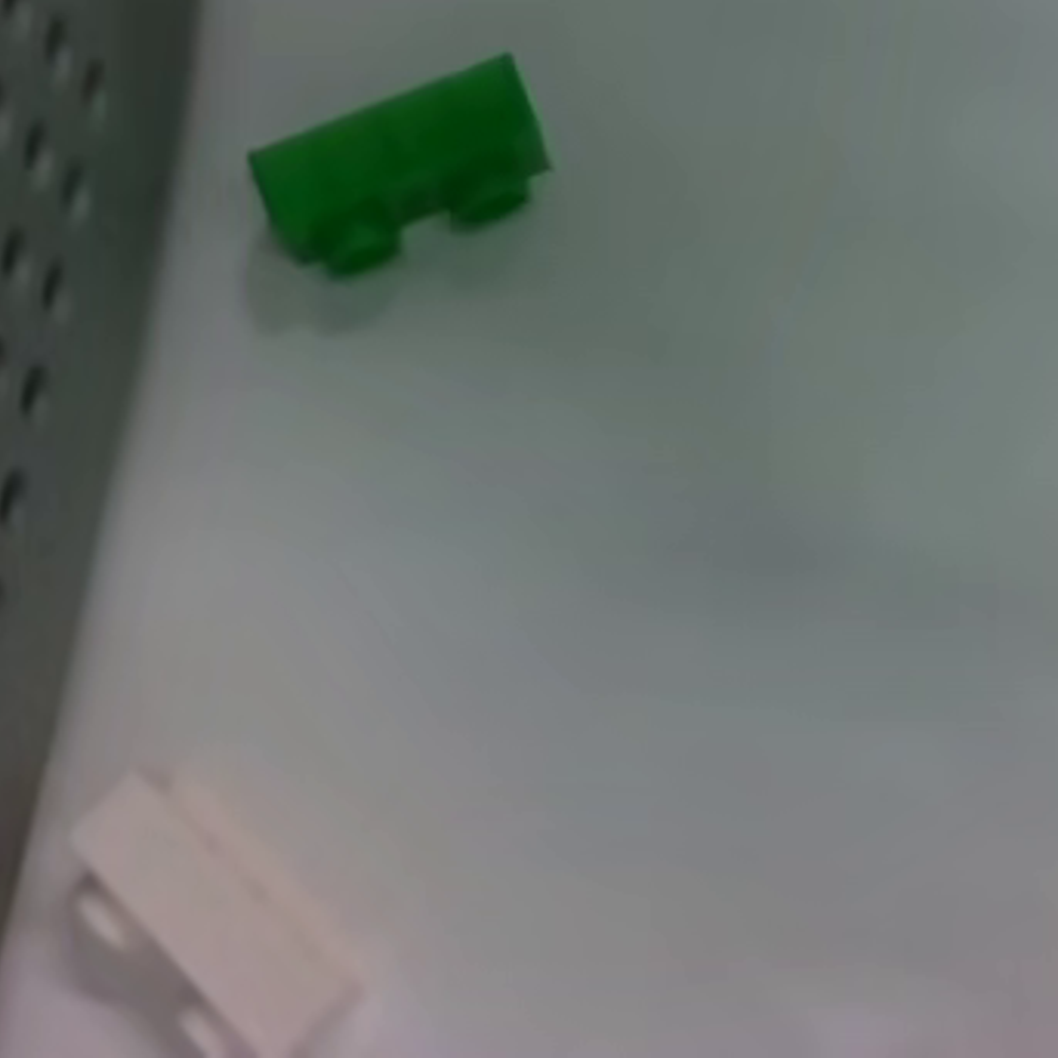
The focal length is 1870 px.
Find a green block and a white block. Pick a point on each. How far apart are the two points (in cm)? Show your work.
Green block: pixel (405, 161), depth ≈ 20.5 cm
White block: pixel (220, 954), depth ≈ 18.7 cm
Difference in the image plane ≈ 8.2 cm
Depth difference = 20.5 - 18.7 = 1.8 cm
Total distance = sqrt(difference in the image plane^2 + depth difference^2) = sqrt(8.2^2 + 1.8^2) = 8.4 cm
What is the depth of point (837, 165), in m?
0.218
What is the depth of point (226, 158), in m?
0.222
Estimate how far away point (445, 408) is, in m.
0.214
